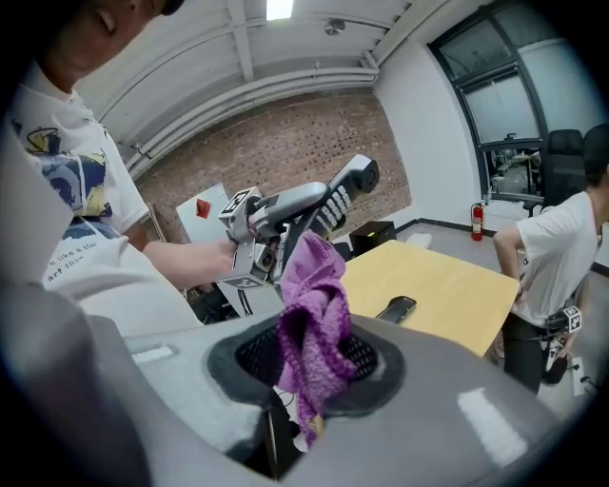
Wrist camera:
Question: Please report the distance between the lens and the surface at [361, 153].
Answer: Roughly 6.2 feet.

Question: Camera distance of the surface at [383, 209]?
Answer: 7.1 feet or so.

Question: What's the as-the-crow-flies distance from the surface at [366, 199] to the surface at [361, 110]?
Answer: Straight line: 4.7 feet.

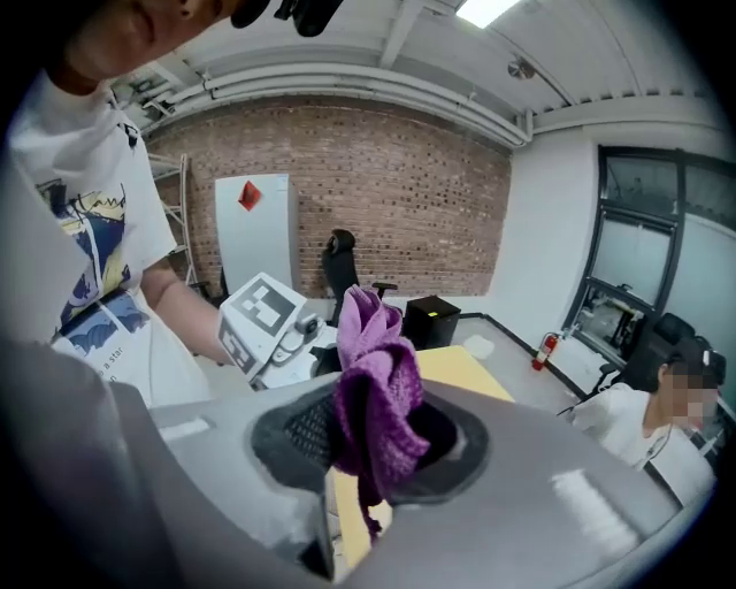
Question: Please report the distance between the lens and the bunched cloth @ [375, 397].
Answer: Roughly 0.2 feet.

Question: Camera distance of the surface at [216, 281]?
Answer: 5.1 feet or so.

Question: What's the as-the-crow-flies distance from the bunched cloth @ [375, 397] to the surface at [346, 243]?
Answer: Straight line: 4.3 feet.

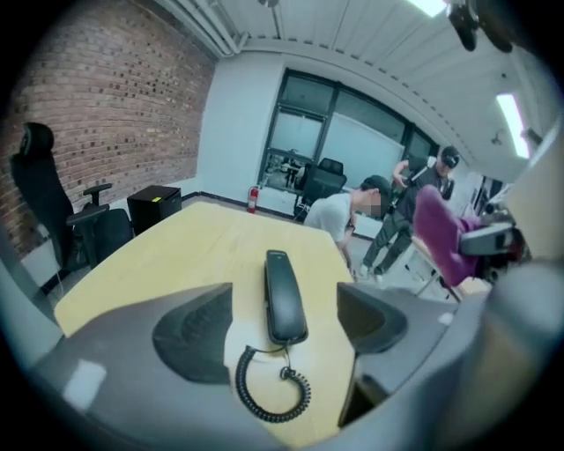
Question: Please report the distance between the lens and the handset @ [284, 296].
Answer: Roughly 0.6 feet.

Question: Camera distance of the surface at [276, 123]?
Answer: 6.6 feet or so.

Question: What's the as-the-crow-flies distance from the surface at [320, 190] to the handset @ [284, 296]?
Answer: Straight line: 6.2 feet.

